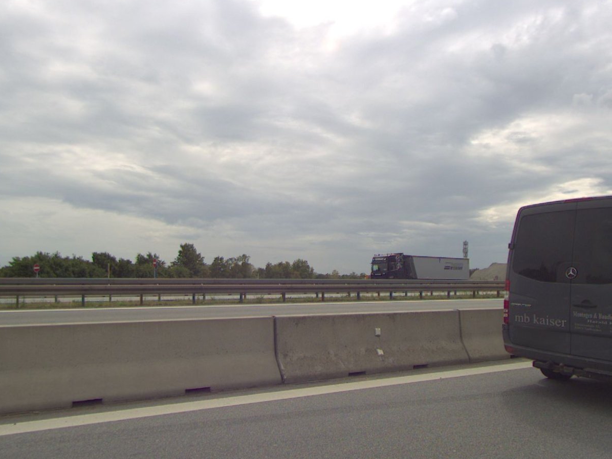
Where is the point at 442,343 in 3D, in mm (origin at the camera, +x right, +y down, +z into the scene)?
(1590, 1287, 5946)

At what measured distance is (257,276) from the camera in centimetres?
2041

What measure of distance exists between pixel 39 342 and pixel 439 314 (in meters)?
4.46

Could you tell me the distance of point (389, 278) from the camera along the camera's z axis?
953 inches

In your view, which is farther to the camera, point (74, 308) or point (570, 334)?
point (74, 308)

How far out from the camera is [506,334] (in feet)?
17.6

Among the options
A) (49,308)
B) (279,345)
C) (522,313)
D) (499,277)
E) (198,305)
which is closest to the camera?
(522,313)

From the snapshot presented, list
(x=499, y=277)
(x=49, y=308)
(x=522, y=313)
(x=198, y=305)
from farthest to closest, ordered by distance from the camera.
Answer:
(x=198, y=305) > (x=49, y=308) > (x=499, y=277) > (x=522, y=313)

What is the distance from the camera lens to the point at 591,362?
15.4ft

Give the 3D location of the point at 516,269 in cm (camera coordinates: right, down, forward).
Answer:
(215, 41, 533)

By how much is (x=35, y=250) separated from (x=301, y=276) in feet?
132

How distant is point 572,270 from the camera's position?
4851 millimetres

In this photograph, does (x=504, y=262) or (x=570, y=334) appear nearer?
(x=570, y=334)

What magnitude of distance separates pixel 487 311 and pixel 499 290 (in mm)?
259

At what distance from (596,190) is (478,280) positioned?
1.41 meters

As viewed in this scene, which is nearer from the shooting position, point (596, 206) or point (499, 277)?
point (596, 206)

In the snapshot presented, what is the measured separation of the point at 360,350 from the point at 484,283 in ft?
7.39

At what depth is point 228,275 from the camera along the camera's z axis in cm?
2245

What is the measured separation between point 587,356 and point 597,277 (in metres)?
0.71

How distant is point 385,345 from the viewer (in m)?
7.46

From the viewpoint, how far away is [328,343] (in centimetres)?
702

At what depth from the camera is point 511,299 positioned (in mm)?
5273

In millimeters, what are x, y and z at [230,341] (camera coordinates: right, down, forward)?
(-952, 1348, 6167)
